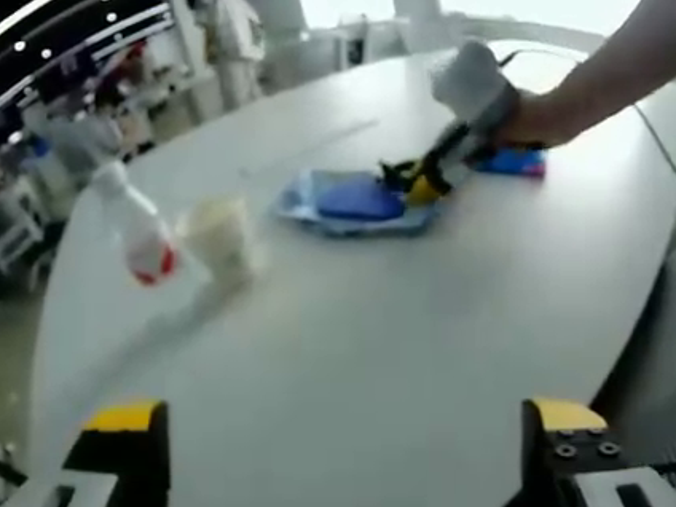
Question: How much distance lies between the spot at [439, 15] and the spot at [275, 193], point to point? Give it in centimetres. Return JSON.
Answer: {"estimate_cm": 278.4}

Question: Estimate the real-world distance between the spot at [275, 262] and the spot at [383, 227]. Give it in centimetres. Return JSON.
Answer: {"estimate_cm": 12.6}

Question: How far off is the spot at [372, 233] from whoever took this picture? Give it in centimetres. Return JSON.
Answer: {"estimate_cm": 38.0}

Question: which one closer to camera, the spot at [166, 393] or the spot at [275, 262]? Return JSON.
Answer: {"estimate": "spot at [166, 393]"}

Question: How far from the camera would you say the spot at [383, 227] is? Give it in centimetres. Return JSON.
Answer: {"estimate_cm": 36.7}

